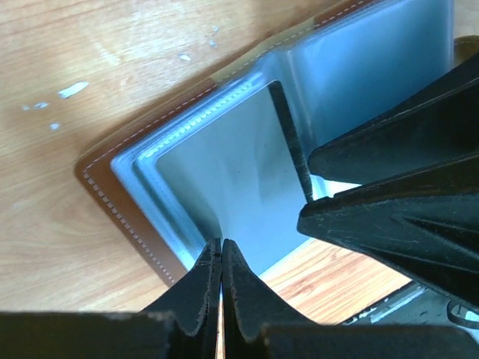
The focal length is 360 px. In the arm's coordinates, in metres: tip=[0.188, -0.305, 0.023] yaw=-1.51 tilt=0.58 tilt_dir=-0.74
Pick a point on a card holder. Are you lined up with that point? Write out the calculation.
Card holder: pixel (102, 187)
Where the gripper would land: (212, 234)
Offset right in the image ~ -0.041 m
Offset up in the image ~ 0.029 m
Image right, in the arm's axes = (cos(yaw), sin(yaw)) = (cos(-1.51), sin(-1.51)) = (0.061, -0.998)
Image up, in the arm's axes = (-sin(yaw), cos(yaw)) = (0.998, 0.061)
Move = offset right * image right + offset up * image up = -0.041 * (0.061, -0.998) + 0.029 * (0.998, 0.061) = (0.026, 0.043) m
Target = tip + move = (0.188, -0.305) + (0.026, 0.043) = (0.214, -0.262) m
Distance to move = sqrt(0.026**2 + 0.043**2) = 0.050 m
Lined up (within 0.02 m)? 0.050 >= 0.02, so no
